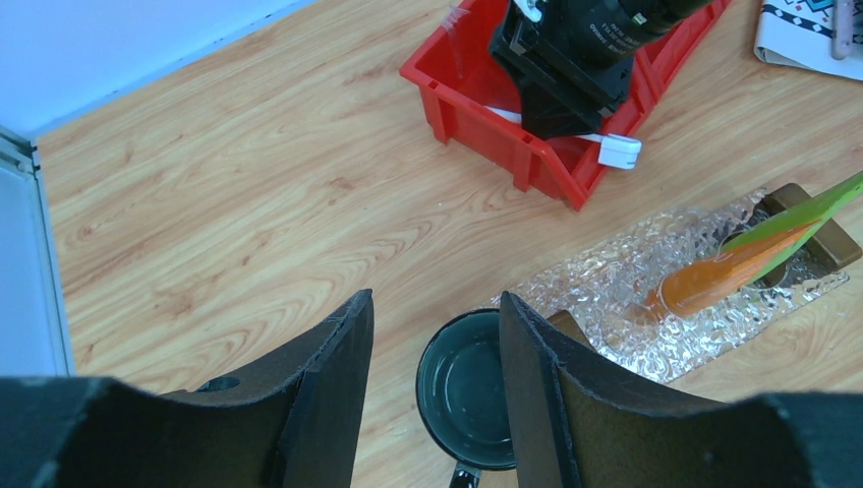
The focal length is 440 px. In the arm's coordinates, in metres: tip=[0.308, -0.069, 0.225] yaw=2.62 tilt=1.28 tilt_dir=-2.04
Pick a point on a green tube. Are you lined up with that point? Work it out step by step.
Green tube: at (804, 219)
Going straight down, the gripper lands at: (480, 370)
Gap right in the image: about 0.161 m
Gap up in the image: about 0.049 m
Image right, in the arm's axes = (cos(yaw), sin(yaw)) = (cos(2.62), sin(2.62)) = (-0.867, 0.498)
Image up, in the arm's axes = (-sin(yaw), cos(yaw)) = (-0.498, -0.867)
Move = gap right * image right + gap up * image up = 0.161 * (-0.867, 0.498) + 0.049 * (-0.498, -0.867) = (-0.164, 0.038) m
Goal = tip + move = (0.308, -0.069) + (-0.164, 0.038) = (0.144, -0.031) m
Distance to move = sqrt((-0.164)^2 + 0.038^2) = 0.168 m
Lined up (within 0.02 m)? 0.168 >= 0.02, so no
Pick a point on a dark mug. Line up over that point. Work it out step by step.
Dark mug: at (470, 391)
Going straight down, the gripper lands at: (480, 370)
Gap right in the image: about -0.008 m
Gap up in the image: about -0.015 m
Image right, in the arm's axes = (cos(yaw), sin(yaw)) = (cos(2.62), sin(2.62)) = (-0.867, 0.498)
Image up, in the arm's axes = (-sin(yaw), cos(yaw)) = (-0.498, -0.867)
Move = gap right * image right + gap up * image up = -0.008 * (-0.867, 0.498) + (-0.015) * (-0.498, -0.867) = (0.014, 0.009) m
Goal = tip + move = (0.308, -0.069) + (0.014, 0.009) = (0.322, -0.060) m
Distance to move = sqrt(0.014^2 + 0.009^2) = 0.017 m
Lined up already (within 0.02 m)? 0.017 < 0.02, so yes
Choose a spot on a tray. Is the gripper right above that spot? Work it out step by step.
Tray: at (631, 295)
Going straight down, the gripper lands at: (480, 370)
Gap right in the image: about 0.121 m
Gap up in the image: about 0.058 m
Image right, in the arm's axes = (cos(yaw), sin(yaw)) = (cos(2.62), sin(2.62)) = (-0.867, 0.498)
Image up, in the arm's axes = (-sin(yaw), cos(yaw)) = (-0.498, -0.867)
Move = gap right * image right + gap up * image up = 0.121 * (-0.867, 0.498) + 0.058 * (-0.498, -0.867) = (-0.134, 0.010) m
Goal = tip + move = (0.308, -0.069) + (-0.134, 0.010) = (0.174, -0.059) m
Distance to move = sqrt((-0.134)^2 + 0.010^2) = 0.134 m
Lined up (within 0.02 m)? 0.134 >= 0.02, so no
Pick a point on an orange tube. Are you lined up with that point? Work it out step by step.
Orange tube: at (712, 285)
Going straight down, the gripper lands at: (480, 370)
Gap right in the image: about 0.128 m
Gap up in the image: about 0.028 m
Image right, in the arm's axes = (cos(yaw), sin(yaw)) = (cos(2.62), sin(2.62)) = (-0.867, 0.498)
Image up, in the arm's axes = (-sin(yaw), cos(yaw)) = (-0.498, -0.867)
Move = gap right * image right + gap up * image up = 0.128 * (-0.867, 0.498) + 0.028 * (-0.498, -0.867) = (-0.125, 0.039) m
Goal = tip + move = (0.308, -0.069) + (-0.125, 0.039) = (0.183, -0.030) m
Distance to move = sqrt((-0.125)^2 + 0.039^2) = 0.131 m
Lined up (within 0.02 m)? 0.131 >= 0.02, so no
